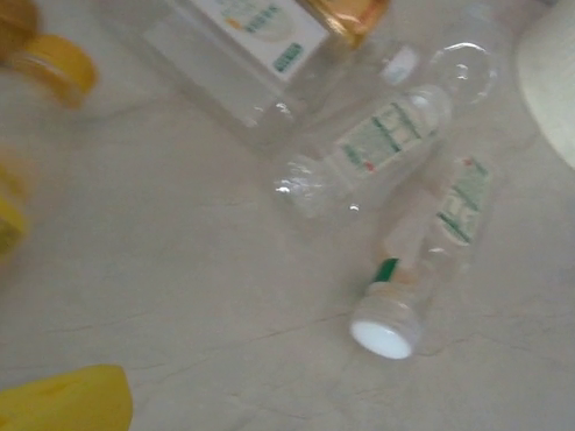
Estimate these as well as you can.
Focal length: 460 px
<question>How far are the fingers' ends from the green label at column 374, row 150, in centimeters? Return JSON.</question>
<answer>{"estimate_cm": 19.1}</answer>
